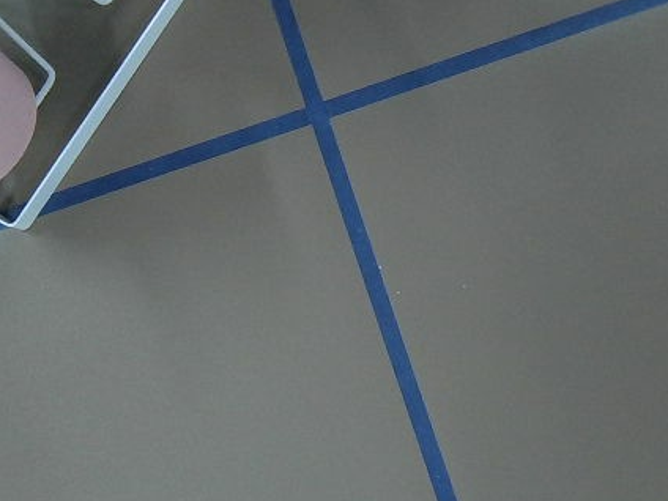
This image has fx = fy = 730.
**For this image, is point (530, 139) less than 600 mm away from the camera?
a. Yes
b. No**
a

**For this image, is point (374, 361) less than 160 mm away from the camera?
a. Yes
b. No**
b

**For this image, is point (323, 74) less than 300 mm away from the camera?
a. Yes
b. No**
b

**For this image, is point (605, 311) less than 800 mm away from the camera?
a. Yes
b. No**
a

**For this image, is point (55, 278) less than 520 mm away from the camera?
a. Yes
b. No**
a

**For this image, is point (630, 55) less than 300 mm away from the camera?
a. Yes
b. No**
b

